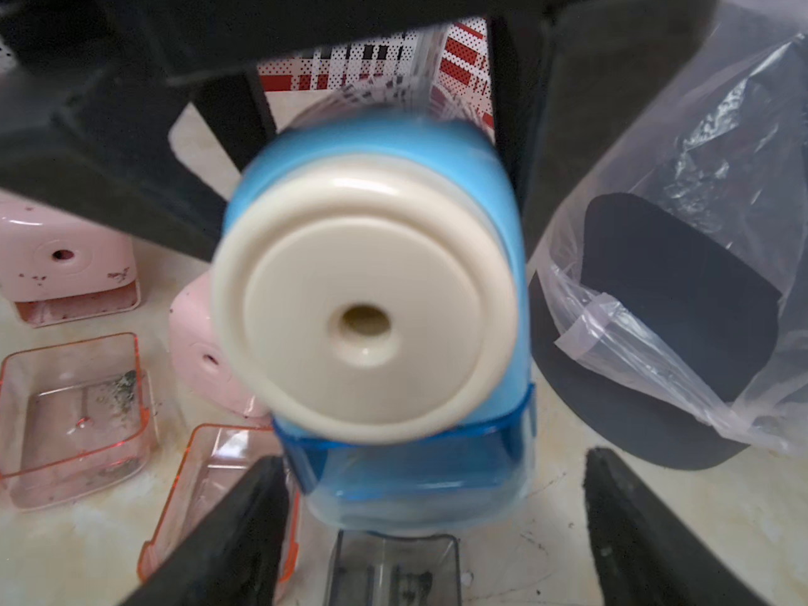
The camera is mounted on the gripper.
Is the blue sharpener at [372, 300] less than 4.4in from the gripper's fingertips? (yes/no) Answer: Yes
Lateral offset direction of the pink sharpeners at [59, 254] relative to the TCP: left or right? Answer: Left
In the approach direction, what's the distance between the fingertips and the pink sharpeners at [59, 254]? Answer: 12.2cm
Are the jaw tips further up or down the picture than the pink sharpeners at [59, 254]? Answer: Down
